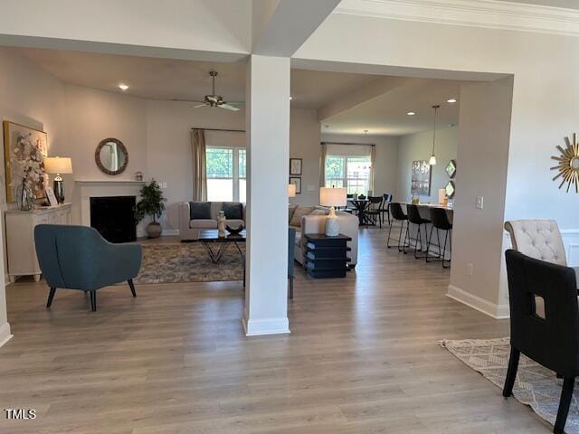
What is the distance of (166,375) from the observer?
2.63 m

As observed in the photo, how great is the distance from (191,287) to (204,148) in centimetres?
476

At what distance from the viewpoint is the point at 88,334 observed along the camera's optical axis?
3.29 m

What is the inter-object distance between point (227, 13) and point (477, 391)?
129 inches

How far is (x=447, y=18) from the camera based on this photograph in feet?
11.1

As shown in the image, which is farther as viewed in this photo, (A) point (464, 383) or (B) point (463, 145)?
(B) point (463, 145)

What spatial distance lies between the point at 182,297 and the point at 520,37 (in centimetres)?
433

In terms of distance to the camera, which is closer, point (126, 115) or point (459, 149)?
point (459, 149)

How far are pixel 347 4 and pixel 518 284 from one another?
248 cm

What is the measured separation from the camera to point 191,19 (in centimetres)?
294

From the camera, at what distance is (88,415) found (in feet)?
7.16

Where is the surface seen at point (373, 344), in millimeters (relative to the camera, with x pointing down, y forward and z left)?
(1062, 3180, -694)

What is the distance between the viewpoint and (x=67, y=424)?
210 centimetres

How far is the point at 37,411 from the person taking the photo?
221 centimetres

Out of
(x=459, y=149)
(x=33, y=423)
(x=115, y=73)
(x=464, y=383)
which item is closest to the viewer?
(x=33, y=423)

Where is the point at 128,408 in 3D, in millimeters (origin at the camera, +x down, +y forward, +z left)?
(1128, 2260, 947)

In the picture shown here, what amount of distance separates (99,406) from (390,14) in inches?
142

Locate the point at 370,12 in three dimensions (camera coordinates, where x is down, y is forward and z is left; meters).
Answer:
(-1.72, 3.23, -0.68)

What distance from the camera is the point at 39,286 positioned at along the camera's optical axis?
4.69 m

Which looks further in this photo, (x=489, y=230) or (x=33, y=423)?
(x=489, y=230)

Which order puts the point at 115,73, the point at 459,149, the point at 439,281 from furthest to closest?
the point at 115,73 → the point at 439,281 → the point at 459,149

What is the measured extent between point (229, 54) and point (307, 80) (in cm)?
344

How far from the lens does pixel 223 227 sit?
5879 mm
